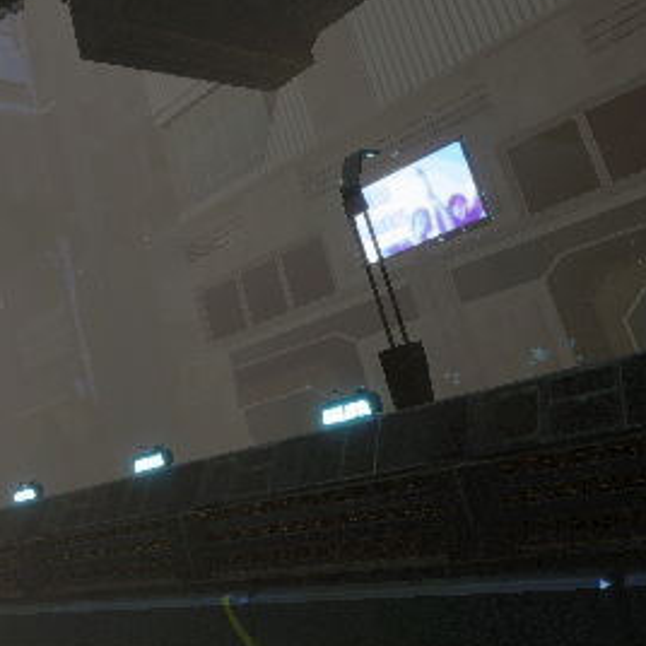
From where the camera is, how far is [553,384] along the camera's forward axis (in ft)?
34.9

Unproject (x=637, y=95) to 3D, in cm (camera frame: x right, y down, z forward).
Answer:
(907, -677, 2310)

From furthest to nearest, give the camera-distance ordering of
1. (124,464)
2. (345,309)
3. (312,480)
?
(124,464), (345,309), (312,480)

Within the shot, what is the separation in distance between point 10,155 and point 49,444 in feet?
53.3

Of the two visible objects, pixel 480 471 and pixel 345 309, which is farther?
pixel 345 309

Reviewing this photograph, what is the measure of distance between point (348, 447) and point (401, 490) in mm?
1238

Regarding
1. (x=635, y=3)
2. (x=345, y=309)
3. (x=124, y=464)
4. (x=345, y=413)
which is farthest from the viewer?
(x=124, y=464)

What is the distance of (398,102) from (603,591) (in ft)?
68.2

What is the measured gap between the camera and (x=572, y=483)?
10328 millimetres

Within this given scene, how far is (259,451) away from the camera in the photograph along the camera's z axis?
14.1 m

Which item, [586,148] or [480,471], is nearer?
[480,471]

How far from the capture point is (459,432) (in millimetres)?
11572

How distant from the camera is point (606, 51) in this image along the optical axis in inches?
914

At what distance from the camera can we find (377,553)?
12052mm

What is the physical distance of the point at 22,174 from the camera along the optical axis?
40.7 m

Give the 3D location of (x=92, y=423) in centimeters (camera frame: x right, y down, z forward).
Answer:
(-1229, 515, 4069)

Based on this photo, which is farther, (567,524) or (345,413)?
(345,413)

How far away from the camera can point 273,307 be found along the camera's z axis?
3287cm

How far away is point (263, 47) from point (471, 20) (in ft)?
37.1

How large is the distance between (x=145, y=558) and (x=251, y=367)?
18413 mm

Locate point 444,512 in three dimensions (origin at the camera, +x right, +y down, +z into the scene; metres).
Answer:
(1.56, 2.47, 11.21)

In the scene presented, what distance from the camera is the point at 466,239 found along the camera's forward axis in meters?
26.8

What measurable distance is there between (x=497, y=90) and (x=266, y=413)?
16.2 metres
